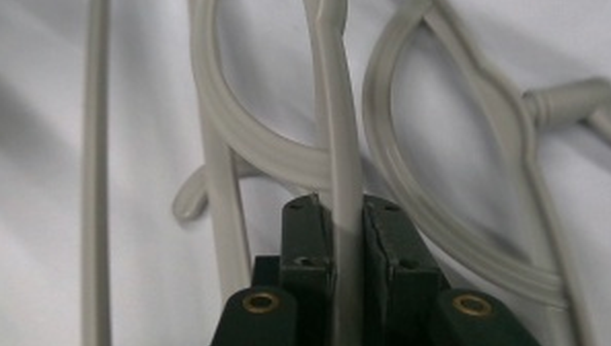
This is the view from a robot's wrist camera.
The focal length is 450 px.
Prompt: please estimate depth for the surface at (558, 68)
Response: Somewhere near 16.8 centimeters.

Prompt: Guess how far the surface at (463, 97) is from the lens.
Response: The surface at (463, 97) sits about 17.1 centimeters away.

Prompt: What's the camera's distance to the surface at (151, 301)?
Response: It's about 16.6 centimeters away.

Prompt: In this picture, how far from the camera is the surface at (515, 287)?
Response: 13.8 centimeters from the camera.

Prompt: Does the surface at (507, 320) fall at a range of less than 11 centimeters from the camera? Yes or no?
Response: yes

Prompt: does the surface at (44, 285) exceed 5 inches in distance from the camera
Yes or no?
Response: yes

